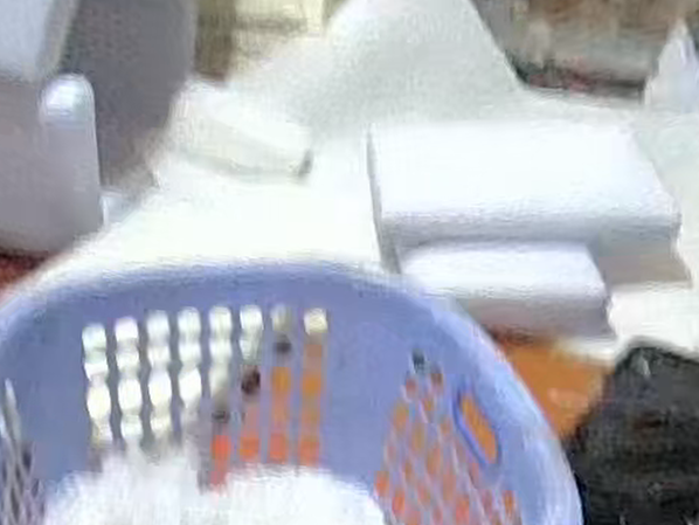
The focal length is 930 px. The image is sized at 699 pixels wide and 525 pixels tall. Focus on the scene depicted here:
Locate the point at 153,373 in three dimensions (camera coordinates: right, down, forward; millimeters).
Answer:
(-172, 97, 790)

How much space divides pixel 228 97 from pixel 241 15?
0.220 m

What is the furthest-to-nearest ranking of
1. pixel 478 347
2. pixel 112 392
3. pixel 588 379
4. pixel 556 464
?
pixel 588 379 > pixel 112 392 > pixel 478 347 > pixel 556 464

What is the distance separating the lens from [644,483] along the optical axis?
1158 millimetres

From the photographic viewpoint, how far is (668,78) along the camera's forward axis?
7.824 feet

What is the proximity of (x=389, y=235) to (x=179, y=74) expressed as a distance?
60.9cm

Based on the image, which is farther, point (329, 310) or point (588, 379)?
point (588, 379)

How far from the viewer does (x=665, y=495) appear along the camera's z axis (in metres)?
1.148

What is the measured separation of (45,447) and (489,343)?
369 millimetres

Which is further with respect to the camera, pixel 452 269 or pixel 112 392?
pixel 452 269

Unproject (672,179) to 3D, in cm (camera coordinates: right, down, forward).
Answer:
(58.1, -14.8, 180.7)

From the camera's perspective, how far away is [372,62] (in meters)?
2.061

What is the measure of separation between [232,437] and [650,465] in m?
0.590

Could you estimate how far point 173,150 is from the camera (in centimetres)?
175.1

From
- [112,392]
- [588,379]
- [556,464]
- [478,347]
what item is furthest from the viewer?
[588,379]

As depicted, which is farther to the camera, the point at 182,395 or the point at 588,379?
the point at 588,379

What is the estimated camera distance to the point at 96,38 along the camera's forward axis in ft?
4.934

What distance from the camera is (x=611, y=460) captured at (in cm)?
117.9

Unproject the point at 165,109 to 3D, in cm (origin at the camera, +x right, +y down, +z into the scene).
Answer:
(-35.8, -29.4, 177.1)

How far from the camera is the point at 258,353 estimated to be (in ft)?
2.673

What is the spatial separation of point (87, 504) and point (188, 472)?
0.102 metres

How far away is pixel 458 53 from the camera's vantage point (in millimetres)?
2224

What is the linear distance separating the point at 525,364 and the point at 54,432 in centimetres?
84.4
